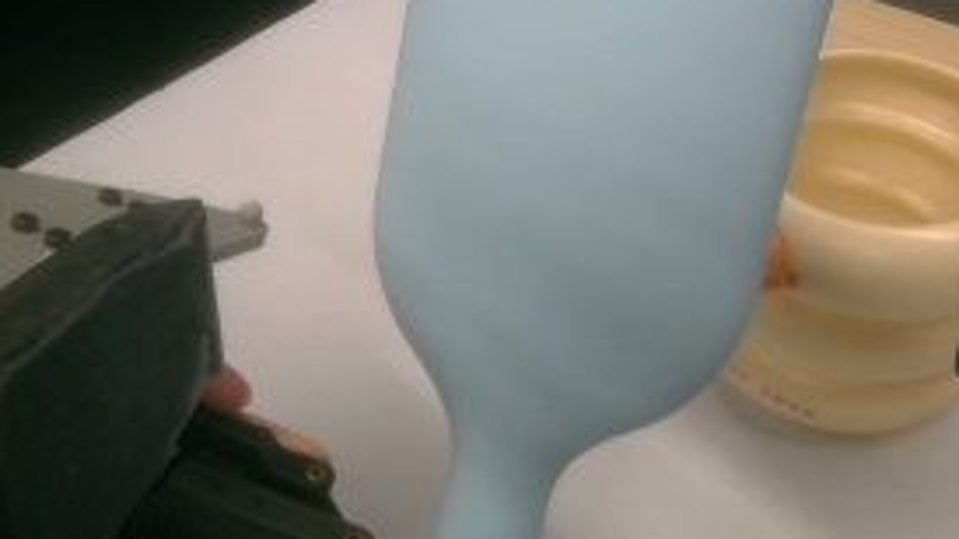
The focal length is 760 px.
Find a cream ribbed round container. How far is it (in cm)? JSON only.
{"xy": [894, 253], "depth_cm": 19.9}
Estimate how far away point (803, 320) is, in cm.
22.6
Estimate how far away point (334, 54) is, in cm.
47.3
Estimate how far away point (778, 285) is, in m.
0.214
